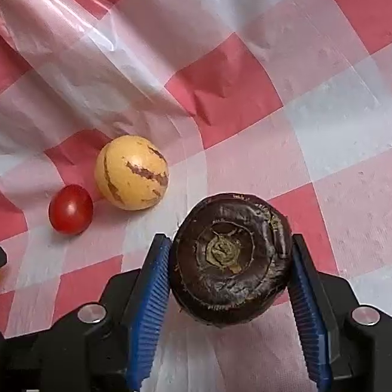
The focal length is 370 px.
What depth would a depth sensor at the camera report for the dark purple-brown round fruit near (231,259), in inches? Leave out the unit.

4.1

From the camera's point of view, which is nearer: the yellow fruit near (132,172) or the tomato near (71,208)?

yellow fruit

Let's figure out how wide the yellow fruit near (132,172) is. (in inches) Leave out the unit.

1.7

